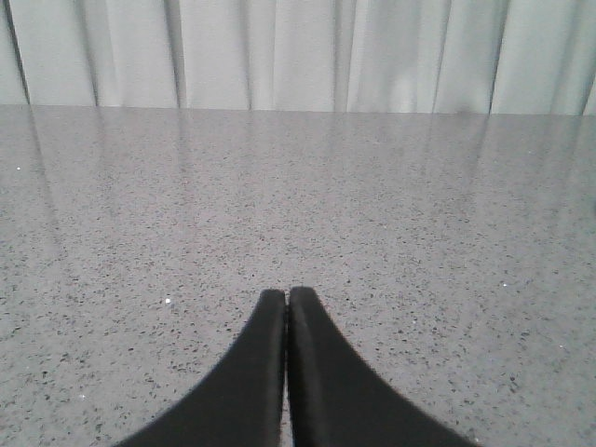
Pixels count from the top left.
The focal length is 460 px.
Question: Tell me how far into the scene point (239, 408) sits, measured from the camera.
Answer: About 6.5 centimetres

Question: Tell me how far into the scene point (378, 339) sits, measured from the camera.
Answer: About 26.1 centimetres

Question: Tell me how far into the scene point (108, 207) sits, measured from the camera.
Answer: About 41.3 centimetres

